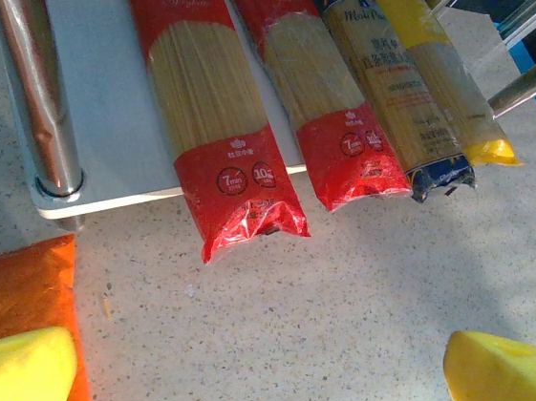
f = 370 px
How far back from the lens is the orange bag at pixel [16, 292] in inches? It's about 8.9 inches away.
Euclidean distance, fingertips → the red pack at pixel [347, 152] in inches? Approximately 9.1 inches.
Check whether the orange bag lies right of the TCP. no
